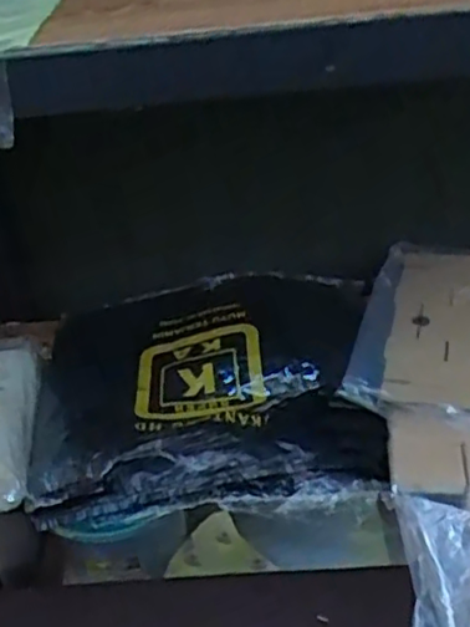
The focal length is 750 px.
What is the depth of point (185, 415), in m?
0.848
